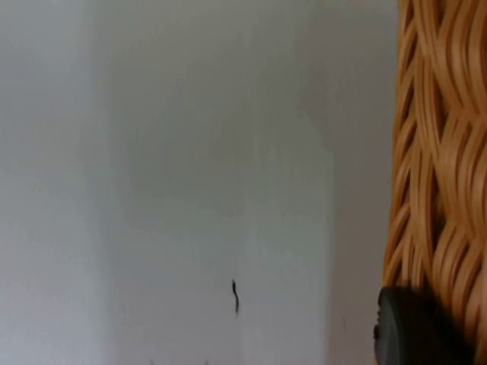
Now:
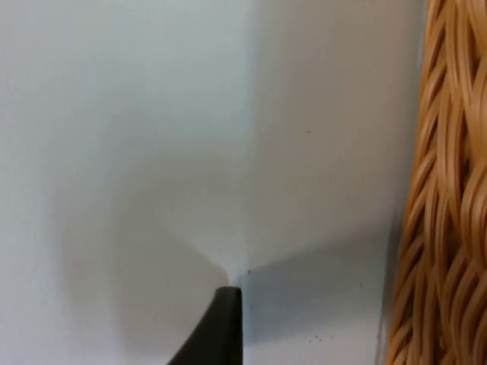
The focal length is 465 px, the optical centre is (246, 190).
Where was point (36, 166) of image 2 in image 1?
[0, 53]
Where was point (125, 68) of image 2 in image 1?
out of view
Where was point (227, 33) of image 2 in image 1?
out of view
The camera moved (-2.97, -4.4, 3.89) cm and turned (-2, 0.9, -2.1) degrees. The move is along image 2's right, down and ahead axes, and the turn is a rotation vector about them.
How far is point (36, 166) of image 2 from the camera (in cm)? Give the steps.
In image 1: (0, 53)
Lens distortion: small
Corrected for the turn = (0, 53) rotated by (2, -0.9, 2.1) degrees = (-7, 25)
Parallax in y = 25 - 166 = -141 px
Pixels from centre = 25 - 190 = -165 px
Depth = (focal length * move down - pixels from centre * move ahead) / parallax = (465 * (-4.4) - (-165) * 3.89) / (-141) = (-2046 - (-641.85)) / (-141) = -1404.15 / (-141) = 10.0 cm
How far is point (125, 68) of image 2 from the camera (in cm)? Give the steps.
In image 1: out of view, so can't triangulate
Depth ≈ 10.3 cm
